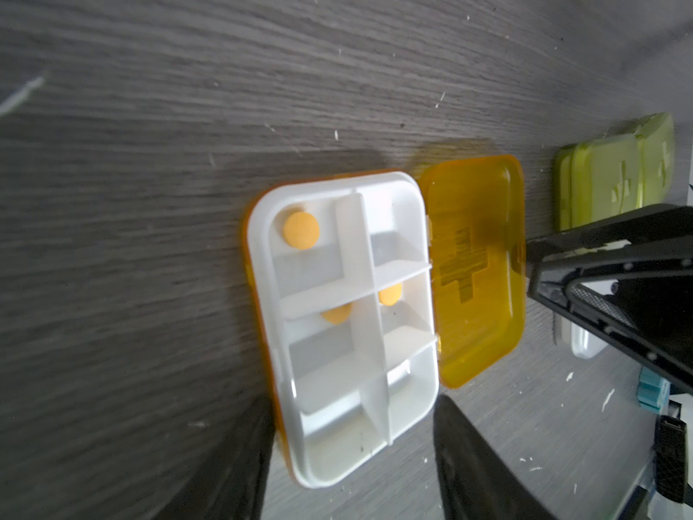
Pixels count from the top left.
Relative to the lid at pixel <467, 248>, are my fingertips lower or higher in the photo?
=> lower
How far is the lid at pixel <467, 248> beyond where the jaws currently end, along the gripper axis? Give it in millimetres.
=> 63mm
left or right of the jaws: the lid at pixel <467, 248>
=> right
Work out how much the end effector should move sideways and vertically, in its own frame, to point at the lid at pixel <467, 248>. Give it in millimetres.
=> right by 58mm; up by 26mm
